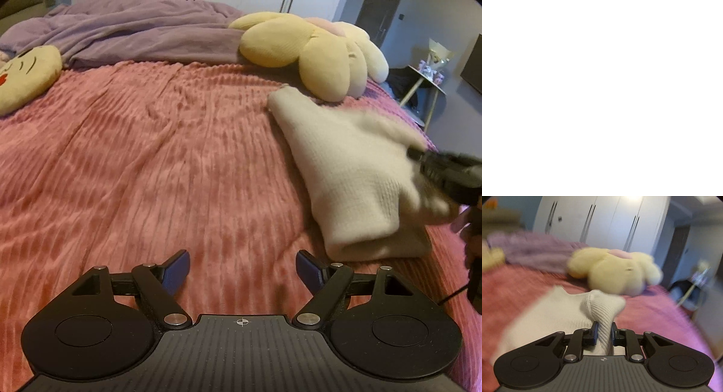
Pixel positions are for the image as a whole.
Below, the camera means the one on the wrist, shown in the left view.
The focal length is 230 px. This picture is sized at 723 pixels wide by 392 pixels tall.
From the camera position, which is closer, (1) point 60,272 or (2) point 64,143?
(1) point 60,272

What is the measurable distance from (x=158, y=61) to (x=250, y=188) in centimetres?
43.8

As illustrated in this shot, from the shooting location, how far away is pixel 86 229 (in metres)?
0.172

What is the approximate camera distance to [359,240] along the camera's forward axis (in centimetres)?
17.1

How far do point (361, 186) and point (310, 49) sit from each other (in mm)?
397

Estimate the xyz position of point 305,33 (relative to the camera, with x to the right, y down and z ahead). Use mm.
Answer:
(150, -388, 409)

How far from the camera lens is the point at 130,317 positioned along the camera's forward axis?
0.057 meters

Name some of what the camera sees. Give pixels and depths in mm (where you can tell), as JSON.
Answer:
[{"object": "purple blanket", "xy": [135, 36], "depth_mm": 432}, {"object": "yellow flower-shaped plush cushion", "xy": [313, 63], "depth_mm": 409}, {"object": "cream ribbed knit sweater", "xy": [340, 169], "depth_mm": 196}, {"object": "small side table", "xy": [412, 91], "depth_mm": 1397}, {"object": "yellow face cushion", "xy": [24, 75]}, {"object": "pink bedspread", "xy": [150, 169], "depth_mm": 238}]

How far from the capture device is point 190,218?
204mm

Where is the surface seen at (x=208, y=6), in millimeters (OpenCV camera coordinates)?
(-137, -793, 668)

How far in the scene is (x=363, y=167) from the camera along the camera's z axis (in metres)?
0.186

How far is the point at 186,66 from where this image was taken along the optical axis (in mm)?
440

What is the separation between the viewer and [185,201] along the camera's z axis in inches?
8.50

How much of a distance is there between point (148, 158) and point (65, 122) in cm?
17.8

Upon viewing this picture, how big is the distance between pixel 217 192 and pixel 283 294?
4.72 inches

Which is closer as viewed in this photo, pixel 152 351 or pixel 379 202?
pixel 152 351

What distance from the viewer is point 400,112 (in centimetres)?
59.1

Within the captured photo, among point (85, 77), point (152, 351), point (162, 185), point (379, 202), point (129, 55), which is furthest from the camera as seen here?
point (129, 55)
